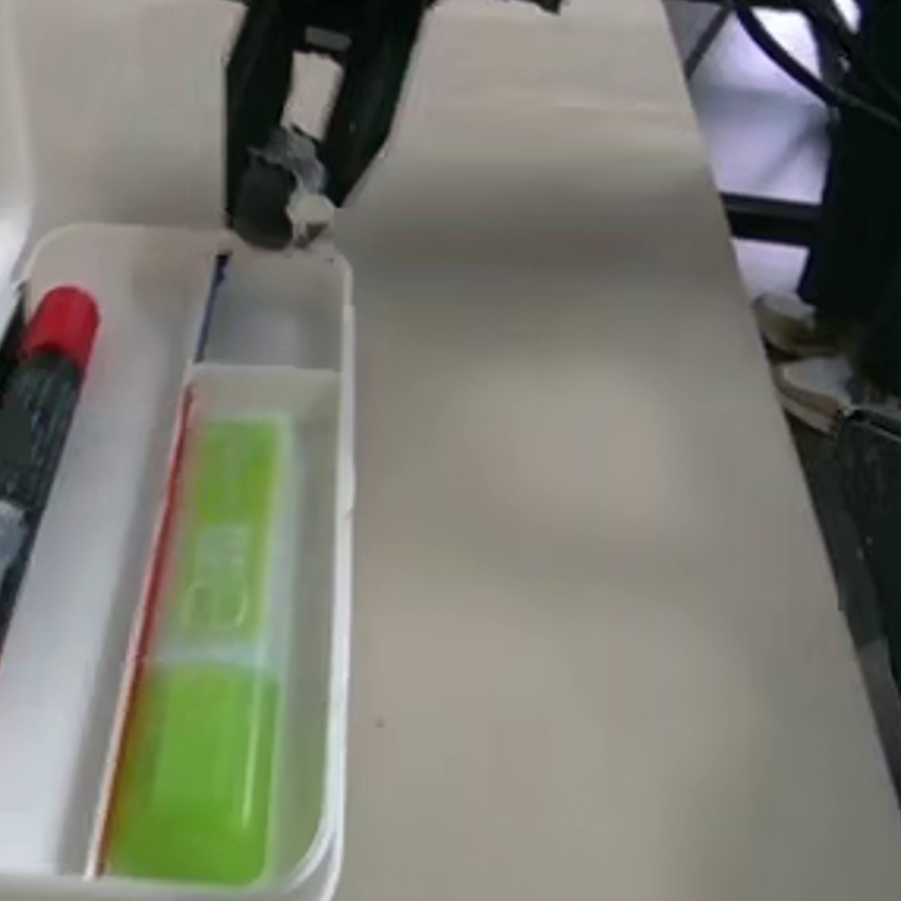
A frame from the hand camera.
Query: In a mirror-image copy of this photo, is the green marker located at (190, 817) to the right or left of the red marker located at (23, 436)?
Result: Left.
Query: If this photo were rotated 180 degrees, which side would the red marker located at (23, 436) be on, left or right?
Result: Right.
